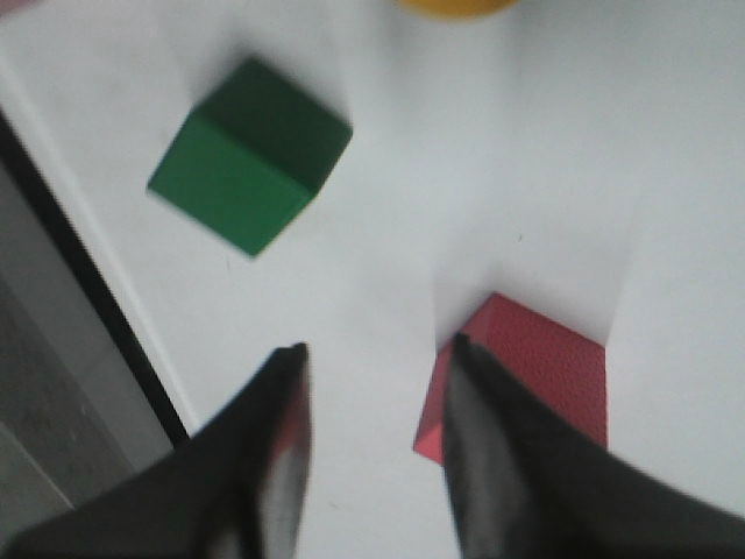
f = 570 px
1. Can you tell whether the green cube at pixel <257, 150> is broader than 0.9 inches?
yes
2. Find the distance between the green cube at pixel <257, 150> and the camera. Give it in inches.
7.0
